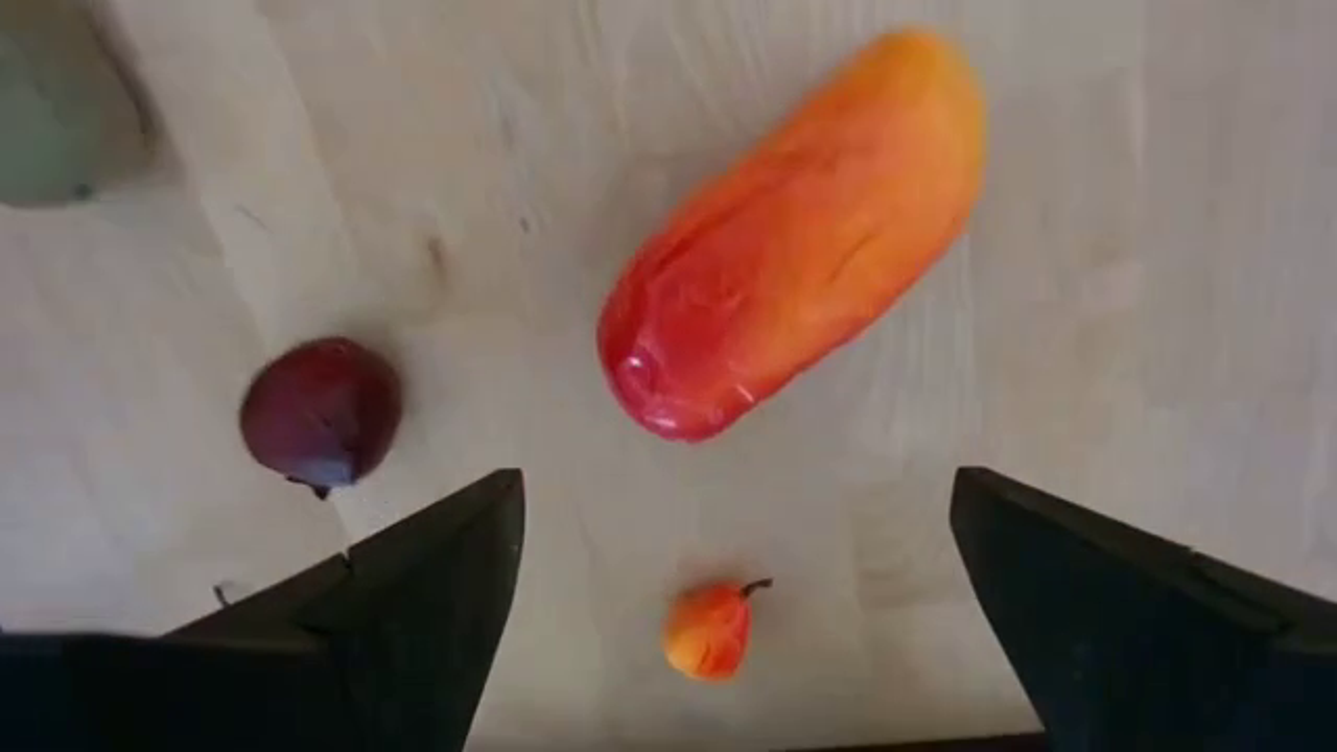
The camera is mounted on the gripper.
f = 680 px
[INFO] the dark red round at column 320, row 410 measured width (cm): 4.5
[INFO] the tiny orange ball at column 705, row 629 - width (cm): 3.1
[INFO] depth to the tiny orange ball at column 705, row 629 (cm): 24.1
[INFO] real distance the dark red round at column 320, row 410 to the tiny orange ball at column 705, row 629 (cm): 14.8
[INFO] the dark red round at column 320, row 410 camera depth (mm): 204
